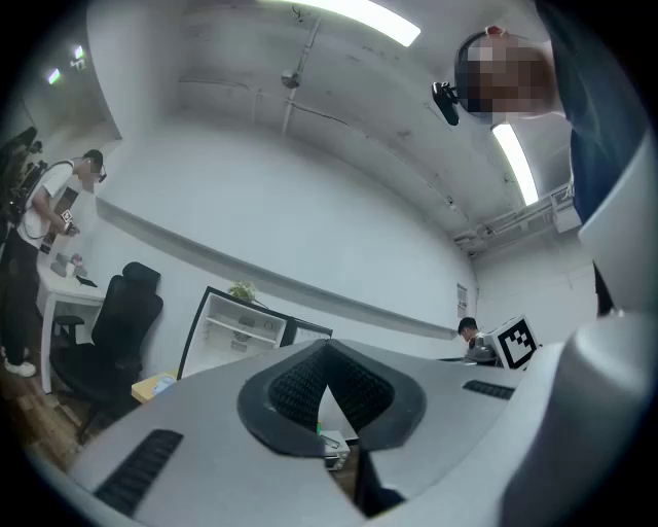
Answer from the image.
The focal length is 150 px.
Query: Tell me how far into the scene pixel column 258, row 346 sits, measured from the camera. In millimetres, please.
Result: 739 millimetres
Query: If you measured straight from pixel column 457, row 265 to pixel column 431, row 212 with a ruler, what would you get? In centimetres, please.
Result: 95.6 centimetres
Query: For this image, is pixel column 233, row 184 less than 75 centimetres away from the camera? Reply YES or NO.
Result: NO
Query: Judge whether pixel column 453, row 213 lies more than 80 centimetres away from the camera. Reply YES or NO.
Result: YES
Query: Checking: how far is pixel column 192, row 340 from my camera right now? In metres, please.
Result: 0.489 metres
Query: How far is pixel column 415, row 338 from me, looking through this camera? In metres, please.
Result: 1.490 metres
